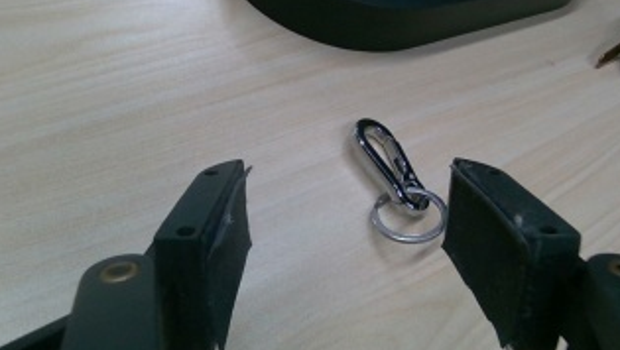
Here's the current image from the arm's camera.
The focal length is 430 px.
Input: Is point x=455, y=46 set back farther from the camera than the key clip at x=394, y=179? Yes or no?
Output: yes
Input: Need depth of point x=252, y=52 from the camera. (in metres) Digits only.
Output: 0.206
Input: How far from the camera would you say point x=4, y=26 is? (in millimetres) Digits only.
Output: 178
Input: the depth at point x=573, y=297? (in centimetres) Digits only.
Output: 7.1
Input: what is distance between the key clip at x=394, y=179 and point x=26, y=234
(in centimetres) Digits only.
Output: 13.8
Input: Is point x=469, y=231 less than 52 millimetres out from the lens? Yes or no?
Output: no
